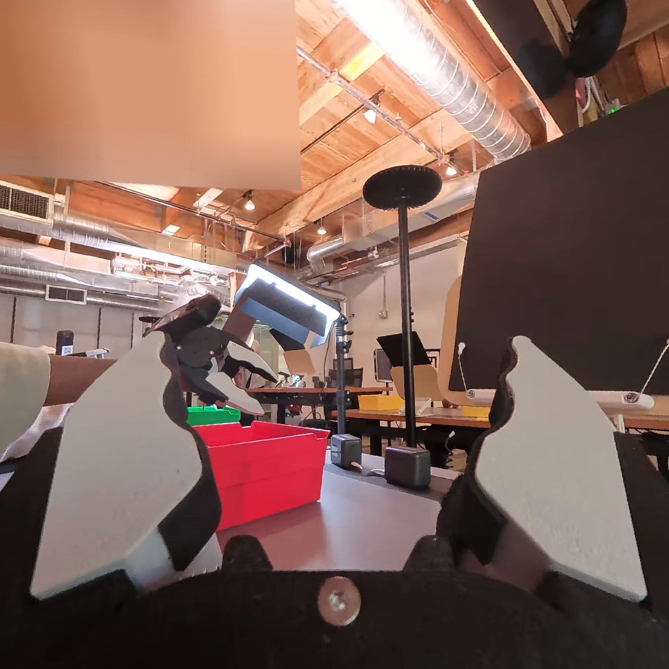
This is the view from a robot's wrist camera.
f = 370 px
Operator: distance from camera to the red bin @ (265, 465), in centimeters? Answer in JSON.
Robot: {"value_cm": 46.9}
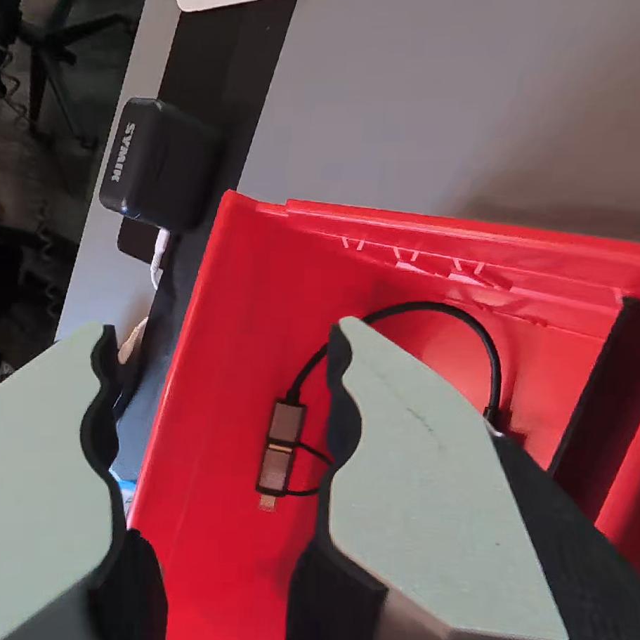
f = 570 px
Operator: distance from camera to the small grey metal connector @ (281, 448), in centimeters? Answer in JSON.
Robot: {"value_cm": 27.5}
